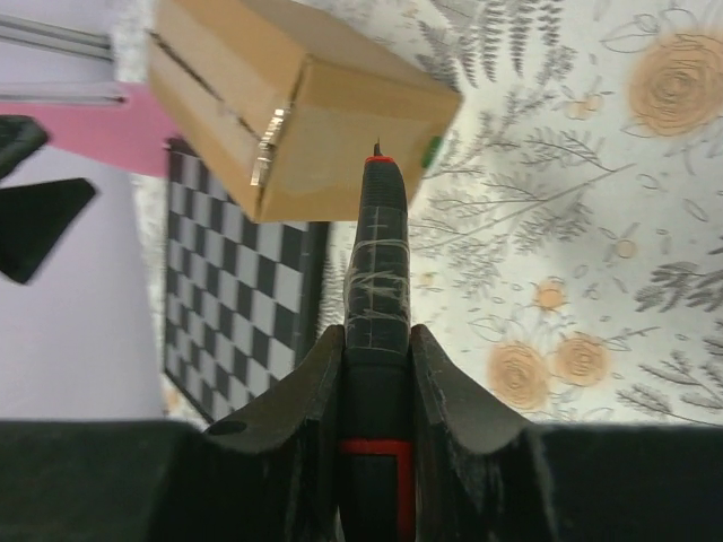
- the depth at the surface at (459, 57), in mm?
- 303 mm
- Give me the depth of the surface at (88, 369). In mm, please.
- 787 mm
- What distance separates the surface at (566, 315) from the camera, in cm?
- 26.3 cm
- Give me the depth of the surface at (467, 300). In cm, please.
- 31.2 cm
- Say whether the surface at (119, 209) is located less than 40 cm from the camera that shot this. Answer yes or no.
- no
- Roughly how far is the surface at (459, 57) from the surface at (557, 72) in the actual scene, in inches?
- 2.7 in
